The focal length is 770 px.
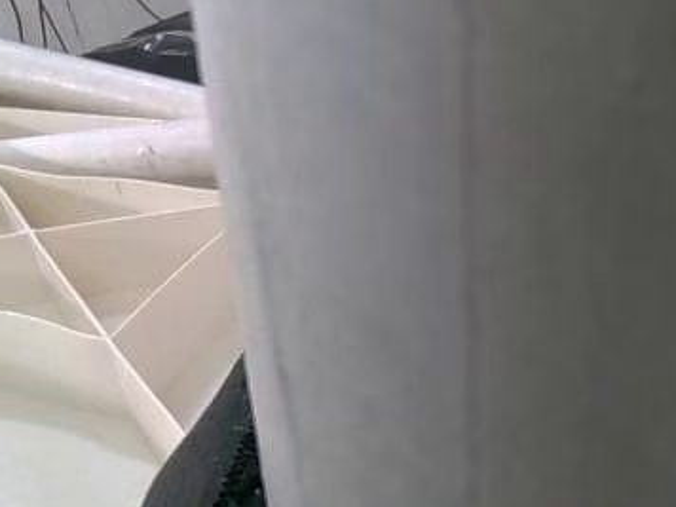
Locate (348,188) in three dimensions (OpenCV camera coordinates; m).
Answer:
(0.001, -0.004, 0.054)

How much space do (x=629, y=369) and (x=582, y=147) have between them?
0.054ft

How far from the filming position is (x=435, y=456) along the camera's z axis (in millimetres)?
58

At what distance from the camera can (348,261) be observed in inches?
2.20

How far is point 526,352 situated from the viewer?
0.054 m

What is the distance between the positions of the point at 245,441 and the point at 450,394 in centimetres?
2.2

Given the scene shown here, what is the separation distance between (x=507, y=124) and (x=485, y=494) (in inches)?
1.10

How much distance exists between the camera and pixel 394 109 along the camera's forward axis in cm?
5.0

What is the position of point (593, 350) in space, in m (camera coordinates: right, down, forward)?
(0.018, 0.007, 0.053)

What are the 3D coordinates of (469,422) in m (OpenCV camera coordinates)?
(0.010, 0.012, 0.056)

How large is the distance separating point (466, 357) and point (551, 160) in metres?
0.016

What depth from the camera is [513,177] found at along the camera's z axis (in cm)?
4.9

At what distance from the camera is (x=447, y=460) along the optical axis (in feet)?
0.189

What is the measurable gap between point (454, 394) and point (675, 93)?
26 mm

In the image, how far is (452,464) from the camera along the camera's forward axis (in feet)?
0.189

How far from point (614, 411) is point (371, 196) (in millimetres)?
23

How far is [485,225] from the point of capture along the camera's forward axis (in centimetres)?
5.1

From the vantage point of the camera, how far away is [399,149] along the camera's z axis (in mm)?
51
